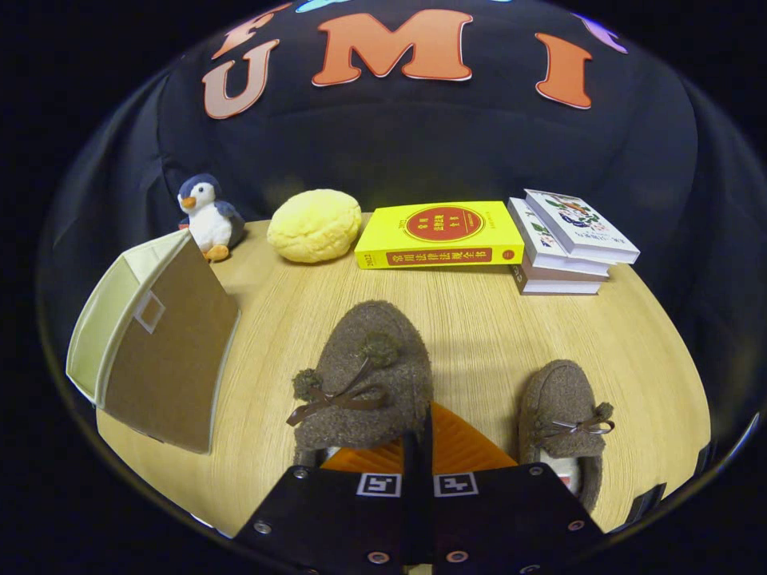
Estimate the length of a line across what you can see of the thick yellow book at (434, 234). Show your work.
Physical size ≈ 26.1 cm
Edge pixels: (360, 237), (518, 231)
Size in the image = √((518 − 360)² + (237 − 231)²) = 158 px
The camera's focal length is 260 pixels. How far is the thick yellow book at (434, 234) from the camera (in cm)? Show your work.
Depth = focal length × physical size / size in the image = 260 × 26.1 / 158 = 42.9 cm
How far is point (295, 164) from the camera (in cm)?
56.3
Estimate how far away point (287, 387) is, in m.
0.253
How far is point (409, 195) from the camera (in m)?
0.622
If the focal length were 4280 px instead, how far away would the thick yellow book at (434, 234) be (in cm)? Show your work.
Depth = focal length × physical size / size in the image = 4280 × 26.1 / 158 = 707.0 cm
